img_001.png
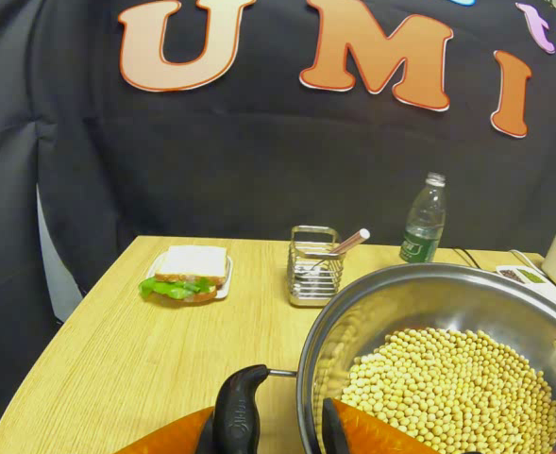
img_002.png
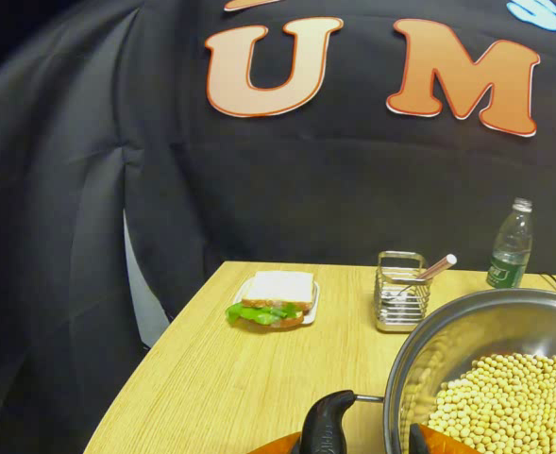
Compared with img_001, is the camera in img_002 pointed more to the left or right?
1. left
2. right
1
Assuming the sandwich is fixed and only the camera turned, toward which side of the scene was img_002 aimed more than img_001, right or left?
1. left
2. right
1
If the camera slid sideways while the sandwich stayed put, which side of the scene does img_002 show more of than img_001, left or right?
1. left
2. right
1
